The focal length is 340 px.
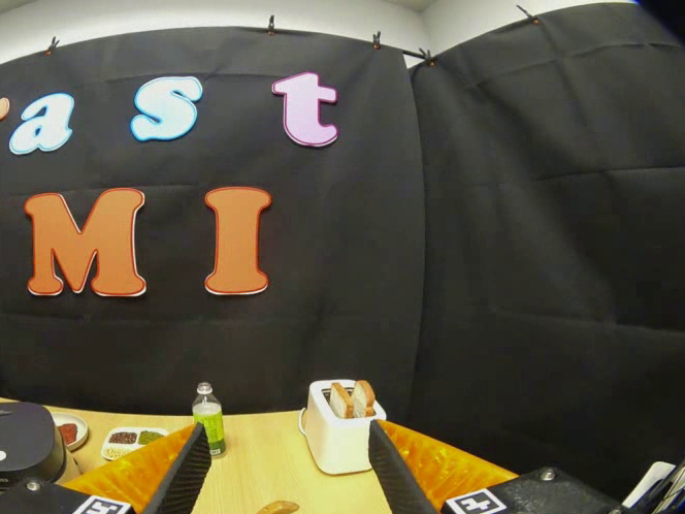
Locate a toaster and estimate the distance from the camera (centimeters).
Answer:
(345, 424), 51.0 centimeters

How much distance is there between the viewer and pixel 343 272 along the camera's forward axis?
2.956ft

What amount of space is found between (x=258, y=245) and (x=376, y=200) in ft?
1.185

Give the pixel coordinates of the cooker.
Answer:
(4, 442)

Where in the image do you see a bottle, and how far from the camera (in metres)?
[209,416], 0.545 metres

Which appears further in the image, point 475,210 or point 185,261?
point 475,210

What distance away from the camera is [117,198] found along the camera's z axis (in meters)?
0.687

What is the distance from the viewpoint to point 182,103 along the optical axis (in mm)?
737

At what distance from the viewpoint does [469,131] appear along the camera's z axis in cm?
87.6

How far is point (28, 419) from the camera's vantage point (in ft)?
0.995

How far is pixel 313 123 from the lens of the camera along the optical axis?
0.862 metres

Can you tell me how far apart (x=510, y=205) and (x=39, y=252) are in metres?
1.258

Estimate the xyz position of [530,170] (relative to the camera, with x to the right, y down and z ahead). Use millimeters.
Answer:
(493, -254, 726)

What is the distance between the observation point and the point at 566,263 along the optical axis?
0.643m

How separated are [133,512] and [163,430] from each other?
77.2 cm

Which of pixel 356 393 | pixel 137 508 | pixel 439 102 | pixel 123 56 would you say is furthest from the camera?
pixel 439 102

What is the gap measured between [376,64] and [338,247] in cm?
73.7

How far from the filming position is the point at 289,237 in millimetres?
849

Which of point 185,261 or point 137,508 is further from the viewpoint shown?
point 185,261

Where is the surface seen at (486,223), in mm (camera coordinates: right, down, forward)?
(396, -107, 840)
